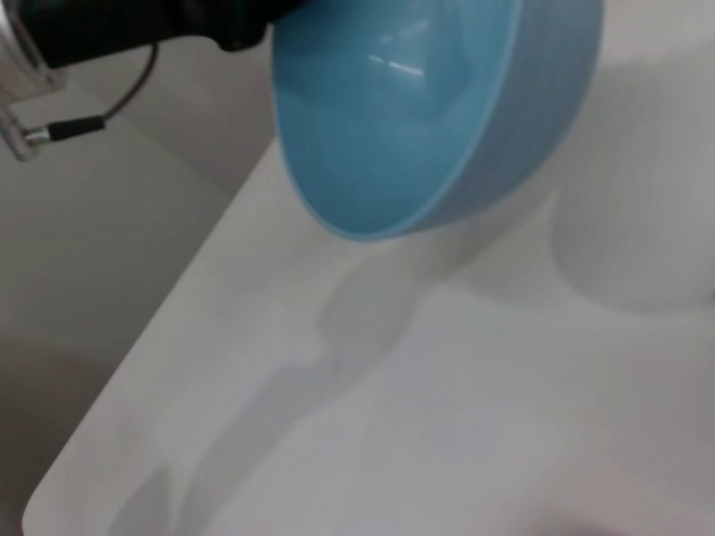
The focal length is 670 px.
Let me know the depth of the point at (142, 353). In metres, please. Around 0.73 m.
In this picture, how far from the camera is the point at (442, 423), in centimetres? Around 34 cm.
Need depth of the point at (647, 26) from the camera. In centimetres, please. Around 41 cm.
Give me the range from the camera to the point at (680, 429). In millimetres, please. Around 252 mm.
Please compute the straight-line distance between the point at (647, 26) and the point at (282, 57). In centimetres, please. Around 23 cm.
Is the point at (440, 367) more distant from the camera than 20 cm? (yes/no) Yes.
